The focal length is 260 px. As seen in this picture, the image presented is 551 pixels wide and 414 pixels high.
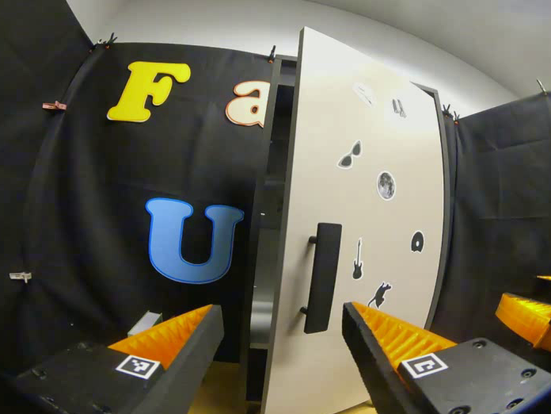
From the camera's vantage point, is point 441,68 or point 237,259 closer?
point 237,259

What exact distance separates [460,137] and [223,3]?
1.528 meters

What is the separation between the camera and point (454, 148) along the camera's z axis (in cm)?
99.0

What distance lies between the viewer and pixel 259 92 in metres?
0.902

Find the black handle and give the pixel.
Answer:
(322, 277)

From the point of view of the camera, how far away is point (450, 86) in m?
1.310

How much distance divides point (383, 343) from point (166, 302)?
815 millimetres

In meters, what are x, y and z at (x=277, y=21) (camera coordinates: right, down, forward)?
(0.004, -1.143, 1.030)

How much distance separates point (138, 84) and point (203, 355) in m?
1.007

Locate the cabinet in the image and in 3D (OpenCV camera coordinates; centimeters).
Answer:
(264,216), at (-1.9, 1.9, 41.7)

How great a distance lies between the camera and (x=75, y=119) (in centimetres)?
66.2

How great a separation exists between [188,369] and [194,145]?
830 millimetres

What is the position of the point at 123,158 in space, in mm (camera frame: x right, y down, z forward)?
(-515, -176, 733)

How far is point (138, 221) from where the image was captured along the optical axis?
0.738m

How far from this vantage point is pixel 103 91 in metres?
0.705

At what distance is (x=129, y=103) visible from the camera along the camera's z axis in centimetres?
74.0

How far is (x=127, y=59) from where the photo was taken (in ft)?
2.427

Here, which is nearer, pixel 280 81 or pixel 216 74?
pixel 280 81
